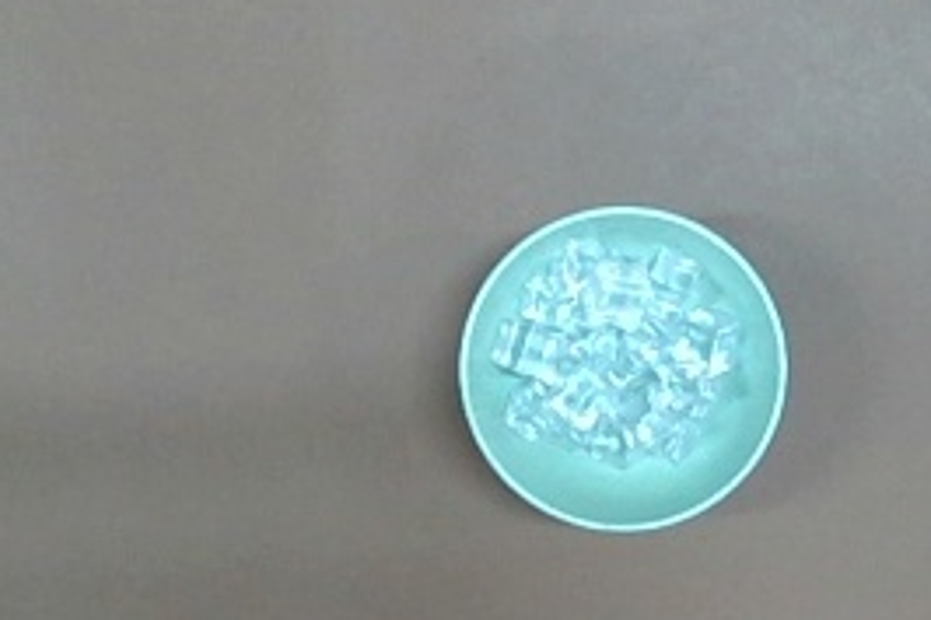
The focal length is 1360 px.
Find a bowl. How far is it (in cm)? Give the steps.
Position in the image: (722, 471)
Edge pixels: (460, 369), (789, 369)
Apparent size = 789 - 460 = 329 px
True size ≈ 13.8 cm
Depth = focal length * true size / apparent size = 1360 * 13.8 / 329 = 57.0 cm
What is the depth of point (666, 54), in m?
0.595
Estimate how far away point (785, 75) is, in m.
0.596
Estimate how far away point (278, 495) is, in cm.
61.7
